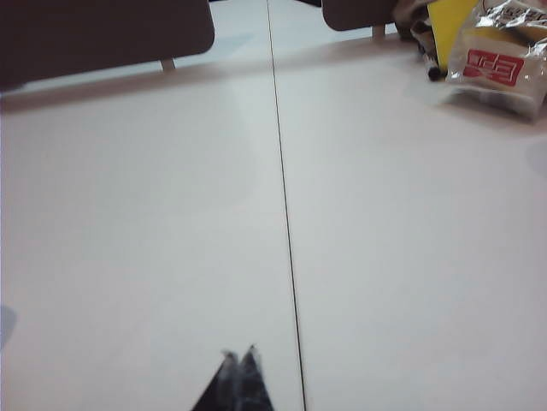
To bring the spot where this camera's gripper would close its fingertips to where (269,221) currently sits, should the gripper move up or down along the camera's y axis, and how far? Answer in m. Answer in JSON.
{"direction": "up", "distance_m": 0.023}

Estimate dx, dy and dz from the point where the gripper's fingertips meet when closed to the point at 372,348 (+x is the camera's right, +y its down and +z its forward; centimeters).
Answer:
(6.3, 4.6, 13.0)

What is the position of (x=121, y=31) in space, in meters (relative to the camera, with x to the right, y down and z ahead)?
(-0.279, -0.308, 0.696)

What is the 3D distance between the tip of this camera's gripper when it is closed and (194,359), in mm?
158

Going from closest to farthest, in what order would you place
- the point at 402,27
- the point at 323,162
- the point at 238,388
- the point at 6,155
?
the point at 238,388, the point at 323,162, the point at 6,155, the point at 402,27

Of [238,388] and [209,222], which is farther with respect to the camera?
[209,222]

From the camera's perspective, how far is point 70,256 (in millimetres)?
335

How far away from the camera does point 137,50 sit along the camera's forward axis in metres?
0.719

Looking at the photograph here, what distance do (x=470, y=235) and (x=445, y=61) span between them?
32.6 cm

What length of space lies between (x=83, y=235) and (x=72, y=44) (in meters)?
0.509

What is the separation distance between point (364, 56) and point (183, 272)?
509 millimetres

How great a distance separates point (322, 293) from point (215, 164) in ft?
0.713

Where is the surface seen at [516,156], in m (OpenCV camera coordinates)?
(0.219, -0.044, 0.360)

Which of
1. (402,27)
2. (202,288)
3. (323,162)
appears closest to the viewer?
(202,288)

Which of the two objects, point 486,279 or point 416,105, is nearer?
point 486,279

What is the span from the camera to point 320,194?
1.163 feet

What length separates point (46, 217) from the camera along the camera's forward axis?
15.38 inches

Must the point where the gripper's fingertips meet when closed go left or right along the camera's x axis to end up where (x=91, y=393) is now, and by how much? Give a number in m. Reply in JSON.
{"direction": "left", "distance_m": 0.101}

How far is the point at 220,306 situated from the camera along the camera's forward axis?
26.7cm

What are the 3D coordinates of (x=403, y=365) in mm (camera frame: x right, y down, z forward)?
(69, 88, 215)

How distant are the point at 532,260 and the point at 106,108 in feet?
1.993

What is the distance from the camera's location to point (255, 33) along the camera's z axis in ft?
2.916

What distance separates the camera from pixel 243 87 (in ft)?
2.013

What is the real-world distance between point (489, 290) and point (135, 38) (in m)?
0.699

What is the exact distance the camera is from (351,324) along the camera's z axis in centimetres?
24.1

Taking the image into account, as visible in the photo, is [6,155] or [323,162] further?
[6,155]

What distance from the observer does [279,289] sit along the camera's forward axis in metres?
0.271
